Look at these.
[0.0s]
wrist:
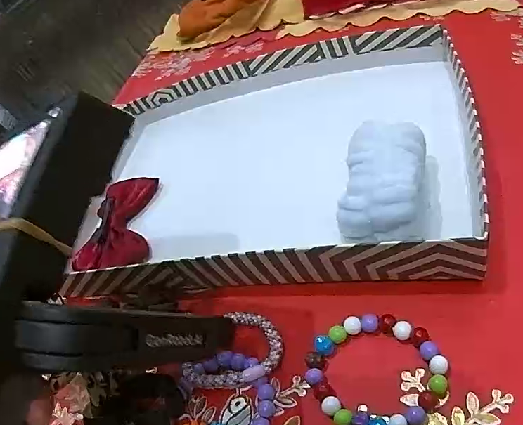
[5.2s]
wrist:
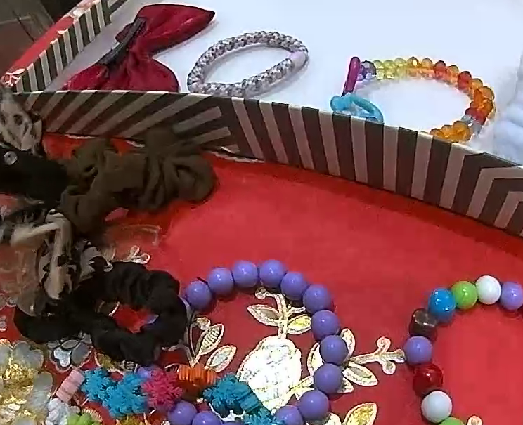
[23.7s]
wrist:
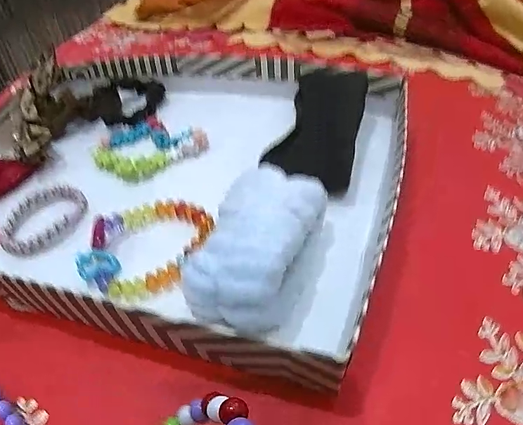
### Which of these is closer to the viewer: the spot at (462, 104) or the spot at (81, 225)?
the spot at (81, 225)

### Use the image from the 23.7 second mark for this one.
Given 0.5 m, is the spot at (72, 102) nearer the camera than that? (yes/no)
yes

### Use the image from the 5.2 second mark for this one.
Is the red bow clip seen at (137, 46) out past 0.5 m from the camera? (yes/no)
no

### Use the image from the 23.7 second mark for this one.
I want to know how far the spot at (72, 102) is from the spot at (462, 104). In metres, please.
0.327 m

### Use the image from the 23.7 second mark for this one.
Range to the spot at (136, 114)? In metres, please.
0.325 m

